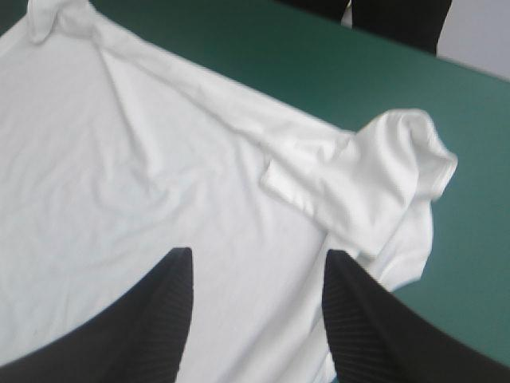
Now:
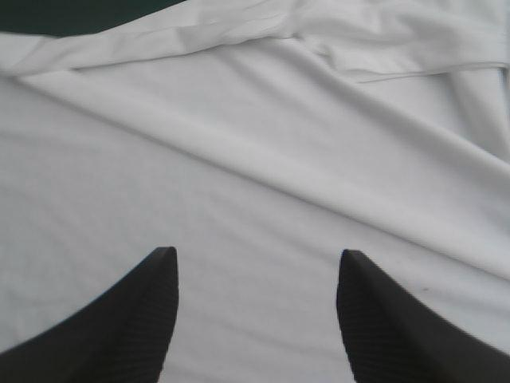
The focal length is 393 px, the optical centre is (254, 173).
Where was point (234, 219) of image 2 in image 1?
out of view
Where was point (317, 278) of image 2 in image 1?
out of view
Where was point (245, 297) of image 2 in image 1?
out of view
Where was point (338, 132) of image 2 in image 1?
hidden
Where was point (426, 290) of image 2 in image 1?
out of view
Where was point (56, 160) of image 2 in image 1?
hidden
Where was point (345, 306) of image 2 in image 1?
on the gripper
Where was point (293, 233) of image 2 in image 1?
out of view
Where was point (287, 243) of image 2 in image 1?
out of view
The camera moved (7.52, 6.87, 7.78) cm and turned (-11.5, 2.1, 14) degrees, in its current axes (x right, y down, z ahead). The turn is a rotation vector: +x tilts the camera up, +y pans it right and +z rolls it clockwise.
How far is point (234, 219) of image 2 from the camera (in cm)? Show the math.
Same point in image 1: out of view, so can't triangulate
Depth by eye ≈ 31.5 cm
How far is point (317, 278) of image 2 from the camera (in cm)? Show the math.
Same point in image 1: out of view, so can't triangulate
Depth by eye ≈ 30.7 cm
